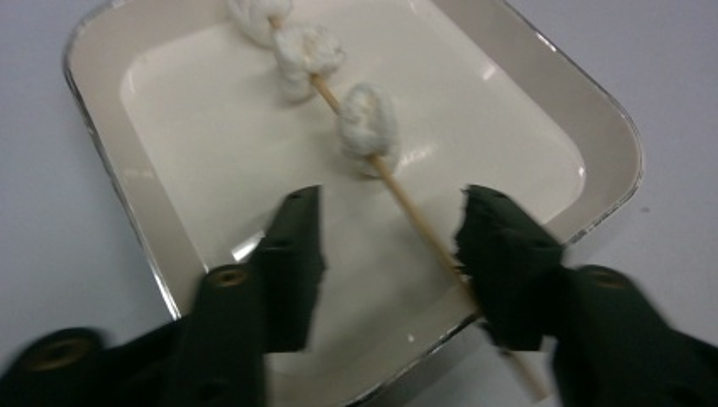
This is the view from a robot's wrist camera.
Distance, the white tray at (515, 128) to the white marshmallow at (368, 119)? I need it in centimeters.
Close to 6.4 cm.
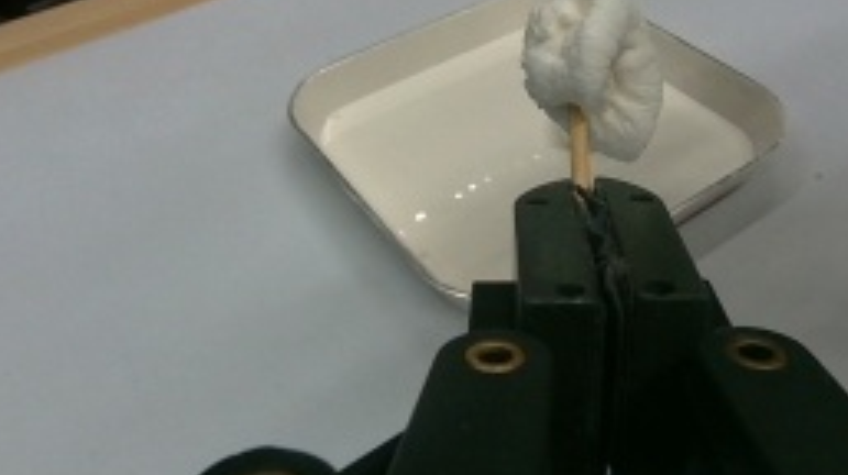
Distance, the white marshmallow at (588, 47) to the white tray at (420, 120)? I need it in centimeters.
Close to 21.2 cm.
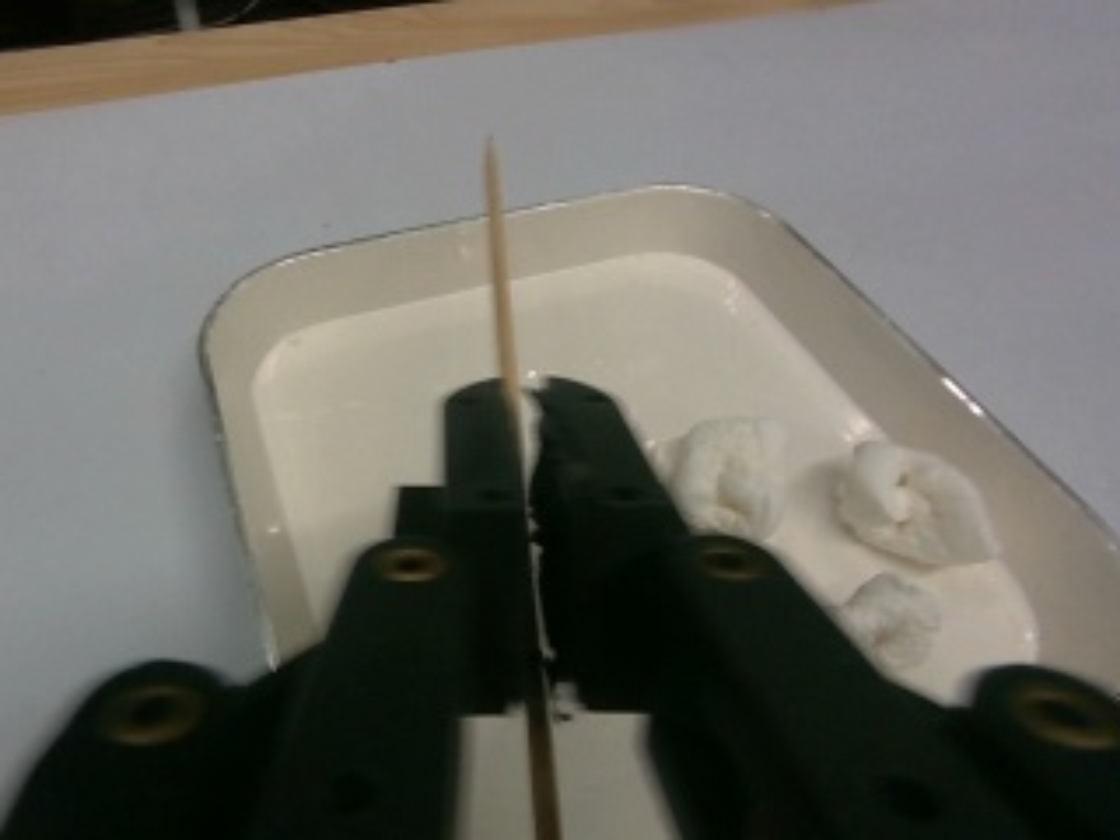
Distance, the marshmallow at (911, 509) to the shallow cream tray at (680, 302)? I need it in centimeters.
Close to 7.7 cm.
